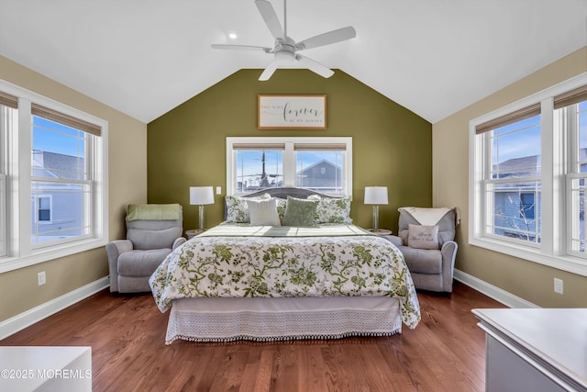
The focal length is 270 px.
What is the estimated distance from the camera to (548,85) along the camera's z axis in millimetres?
2496

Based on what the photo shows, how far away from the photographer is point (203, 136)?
14.4ft

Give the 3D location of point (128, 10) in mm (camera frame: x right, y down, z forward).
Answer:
(-1524, -1715, 2516)

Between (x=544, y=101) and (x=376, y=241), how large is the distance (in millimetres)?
2084

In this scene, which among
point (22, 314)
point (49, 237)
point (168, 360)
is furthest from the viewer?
point (49, 237)

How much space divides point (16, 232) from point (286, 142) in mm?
3309

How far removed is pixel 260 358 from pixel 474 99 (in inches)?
148

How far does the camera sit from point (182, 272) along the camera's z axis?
2115mm

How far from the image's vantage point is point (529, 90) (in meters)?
2.69

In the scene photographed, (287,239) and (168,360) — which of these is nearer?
(168,360)

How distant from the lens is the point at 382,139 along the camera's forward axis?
4438 mm

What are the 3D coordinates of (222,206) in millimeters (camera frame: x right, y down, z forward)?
(-1149, 163, 4395)

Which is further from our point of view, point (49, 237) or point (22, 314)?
point (49, 237)

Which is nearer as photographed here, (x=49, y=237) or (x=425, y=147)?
(x=49, y=237)

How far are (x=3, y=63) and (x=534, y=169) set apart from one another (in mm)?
5010

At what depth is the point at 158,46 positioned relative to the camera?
10.0ft

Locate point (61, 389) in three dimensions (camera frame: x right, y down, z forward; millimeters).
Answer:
(-692, 579, 812)

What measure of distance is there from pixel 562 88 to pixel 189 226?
15.5 ft

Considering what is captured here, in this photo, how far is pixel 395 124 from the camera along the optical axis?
443cm

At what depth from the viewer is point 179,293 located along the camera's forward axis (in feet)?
6.82

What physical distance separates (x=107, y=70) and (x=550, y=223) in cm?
472

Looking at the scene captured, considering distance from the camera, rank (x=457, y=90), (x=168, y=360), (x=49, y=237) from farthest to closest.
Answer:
(x=457, y=90)
(x=49, y=237)
(x=168, y=360)

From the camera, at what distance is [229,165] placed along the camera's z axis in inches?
173
